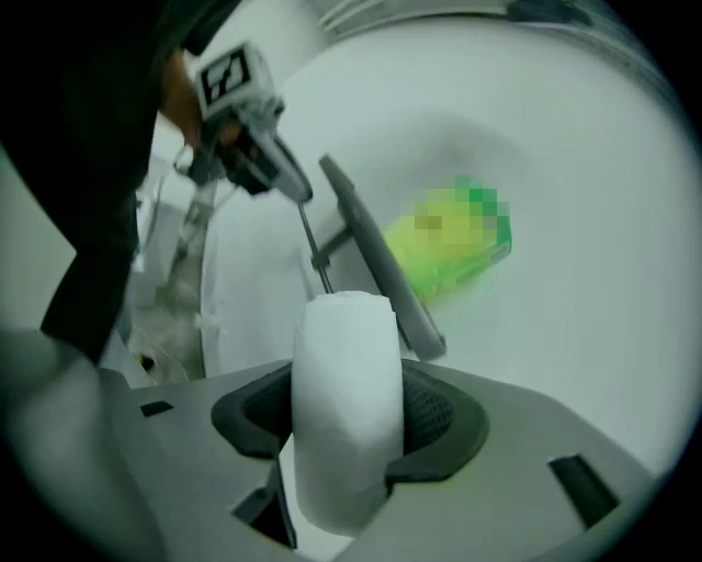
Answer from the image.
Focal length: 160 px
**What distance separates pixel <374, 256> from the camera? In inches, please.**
around 5in

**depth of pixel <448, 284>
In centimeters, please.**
around 13cm

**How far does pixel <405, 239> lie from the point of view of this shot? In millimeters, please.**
around 135mm

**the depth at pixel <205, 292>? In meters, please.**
around 0.75m

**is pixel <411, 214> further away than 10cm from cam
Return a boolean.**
true

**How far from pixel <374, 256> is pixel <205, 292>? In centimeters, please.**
around 104cm

